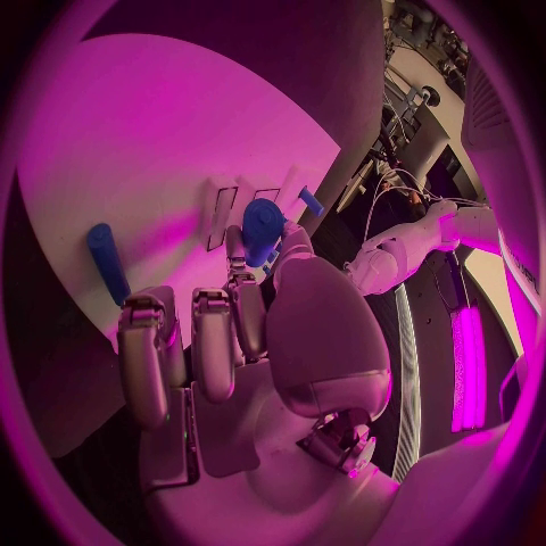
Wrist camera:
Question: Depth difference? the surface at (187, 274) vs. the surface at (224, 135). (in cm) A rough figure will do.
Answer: 7 cm

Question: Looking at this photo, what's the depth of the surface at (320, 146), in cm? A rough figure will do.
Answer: 18 cm

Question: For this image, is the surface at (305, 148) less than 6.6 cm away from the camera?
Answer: no

